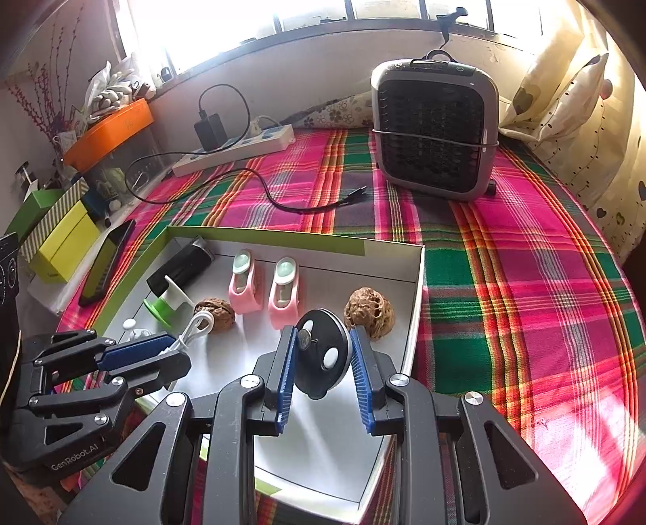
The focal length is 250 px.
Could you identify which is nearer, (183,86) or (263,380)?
(263,380)

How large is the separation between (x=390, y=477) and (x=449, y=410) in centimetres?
6.6

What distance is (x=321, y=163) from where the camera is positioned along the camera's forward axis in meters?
0.311

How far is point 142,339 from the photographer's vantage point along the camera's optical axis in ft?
0.411

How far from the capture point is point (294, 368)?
9.9 cm

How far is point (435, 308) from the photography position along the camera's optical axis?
14.8 cm

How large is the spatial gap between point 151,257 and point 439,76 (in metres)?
0.304

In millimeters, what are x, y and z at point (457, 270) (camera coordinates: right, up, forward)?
(100, 0, 163)

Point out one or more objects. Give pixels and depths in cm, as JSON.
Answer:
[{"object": "black round disc", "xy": [321, 353], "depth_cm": 10.9}, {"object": "larger walnut", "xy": [369, 312], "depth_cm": 12.5}]

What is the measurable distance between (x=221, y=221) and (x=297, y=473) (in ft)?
0.814

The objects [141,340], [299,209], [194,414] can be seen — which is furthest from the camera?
[299,209]

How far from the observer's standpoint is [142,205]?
1.263 ft

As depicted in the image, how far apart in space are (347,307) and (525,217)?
20.8 centimetres

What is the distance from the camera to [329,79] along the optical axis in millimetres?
370

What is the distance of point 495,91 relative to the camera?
0.120 meters

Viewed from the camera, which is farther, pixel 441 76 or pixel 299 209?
pixel 299 209

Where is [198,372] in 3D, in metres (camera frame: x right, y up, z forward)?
(-0.085, -0.070, 0.147)

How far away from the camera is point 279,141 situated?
36.2 centimetres
